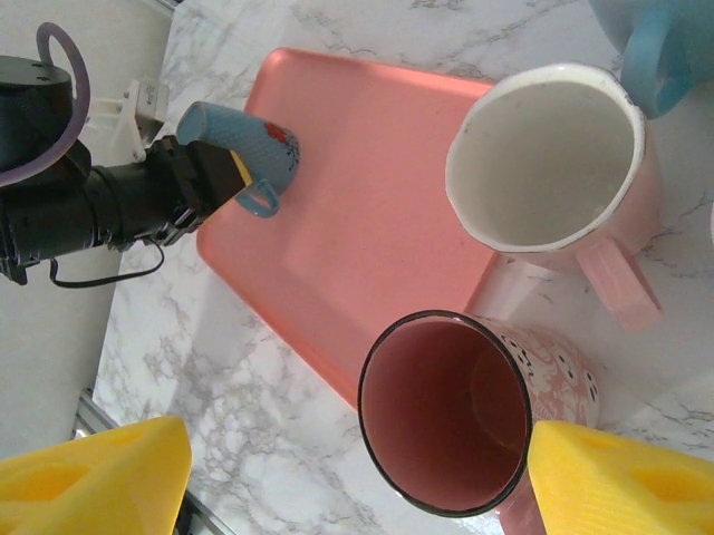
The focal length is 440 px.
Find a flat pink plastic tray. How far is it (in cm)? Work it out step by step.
Location: (368, 223)
Edges: (304, 359), (412, 69)
Size in the image = √((412 − 304)² + (359 − 69)²) = 309 px
Real size ≈ 27.4 cm
Distance = focal length × real size / size in the image = 440 × 27.4 / 309 = 39.0 cm
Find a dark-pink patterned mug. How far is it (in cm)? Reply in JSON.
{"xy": [446, 412], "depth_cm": 26.8}
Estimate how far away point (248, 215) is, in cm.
51.1
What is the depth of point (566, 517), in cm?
7.8
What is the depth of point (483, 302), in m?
0.307
